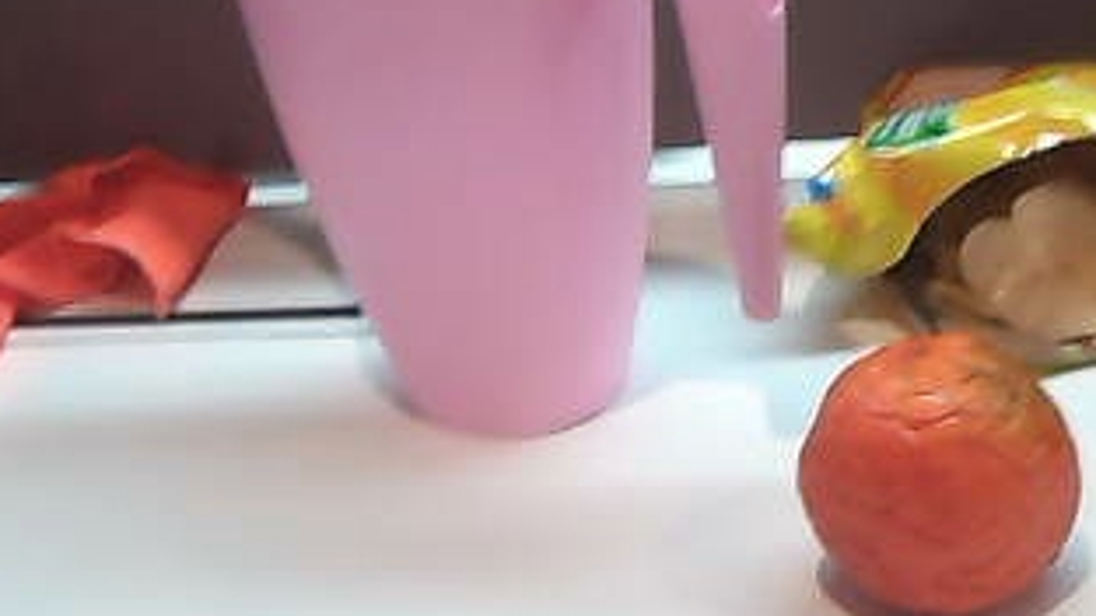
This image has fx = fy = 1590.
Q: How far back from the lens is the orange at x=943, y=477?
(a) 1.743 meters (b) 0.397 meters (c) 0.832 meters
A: b
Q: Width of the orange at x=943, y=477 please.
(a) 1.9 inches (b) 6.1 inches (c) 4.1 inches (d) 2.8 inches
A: d
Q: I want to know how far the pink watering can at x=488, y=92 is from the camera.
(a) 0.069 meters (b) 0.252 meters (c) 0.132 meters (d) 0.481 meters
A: d
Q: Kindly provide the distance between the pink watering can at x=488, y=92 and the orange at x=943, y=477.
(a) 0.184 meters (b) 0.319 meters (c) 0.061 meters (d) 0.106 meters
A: a
